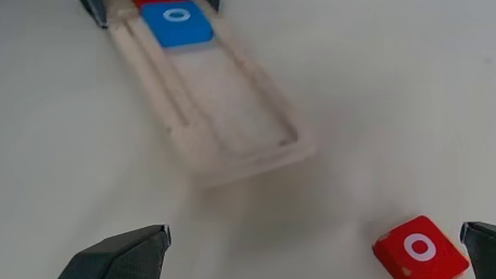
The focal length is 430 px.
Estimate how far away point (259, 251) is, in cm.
17.6
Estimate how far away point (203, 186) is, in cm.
18.7
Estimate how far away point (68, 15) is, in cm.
24.2
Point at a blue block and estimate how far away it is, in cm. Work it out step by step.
Location: (179, 24)
Endpoints: (149, 26), (207, 20)
Span in pixels = sqrt((207 - 149)^2 + (26 - 20)^2) = 58 px
True span: about 3.2 cm
Depth = focal length * true span / span in pixels = 430 * 3.2 / 58 = 23.7 cm
